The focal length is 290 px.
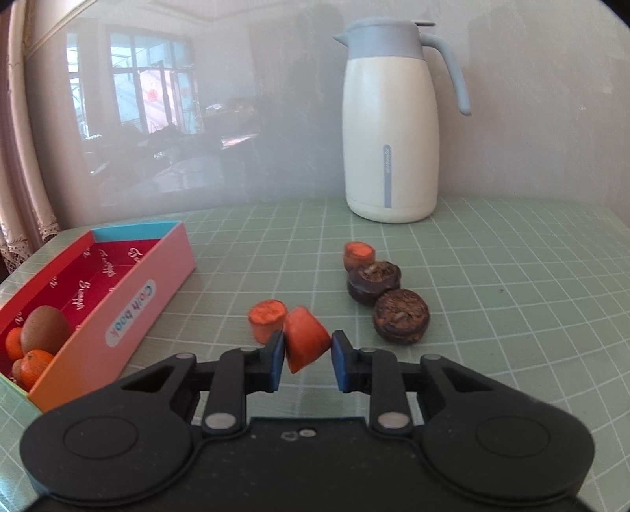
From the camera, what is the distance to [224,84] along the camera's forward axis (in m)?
0.40

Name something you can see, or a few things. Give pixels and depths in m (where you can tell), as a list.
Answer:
- tabletop [512, 299]: 0.213 m
- white jug [390, 138]: 0.300 m
- kiwi [45, 329]
- box [130, 315]: 0.204 m
- orange carrot chunk [305, 339]: 0.119 m

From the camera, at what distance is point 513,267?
0.25 metres

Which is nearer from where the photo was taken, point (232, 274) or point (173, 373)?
point (173, 373)

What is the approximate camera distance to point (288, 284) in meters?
0.27

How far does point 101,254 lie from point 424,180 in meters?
0.43

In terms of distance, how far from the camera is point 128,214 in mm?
543

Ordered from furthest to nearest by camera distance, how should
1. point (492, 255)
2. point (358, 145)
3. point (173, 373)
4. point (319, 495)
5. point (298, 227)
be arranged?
point (298, 227), point (358, 145), point (492, 255), point (173, 373), point (319, 495)

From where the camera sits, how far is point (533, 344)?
16.9cm

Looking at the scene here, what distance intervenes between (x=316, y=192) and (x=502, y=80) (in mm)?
381

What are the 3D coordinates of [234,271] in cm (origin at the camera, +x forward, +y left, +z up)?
(30.1, 7.7, -0.3)

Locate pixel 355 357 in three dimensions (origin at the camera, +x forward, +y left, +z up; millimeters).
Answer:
(98, -16, -31)

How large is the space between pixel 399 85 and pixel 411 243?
0.18m

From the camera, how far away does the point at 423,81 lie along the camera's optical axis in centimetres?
27.0

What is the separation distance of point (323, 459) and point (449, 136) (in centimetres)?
47.6

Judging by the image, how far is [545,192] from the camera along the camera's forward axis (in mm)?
401

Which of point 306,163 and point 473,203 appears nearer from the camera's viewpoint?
point 473,203

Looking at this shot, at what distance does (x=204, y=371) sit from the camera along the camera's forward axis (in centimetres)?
8.5
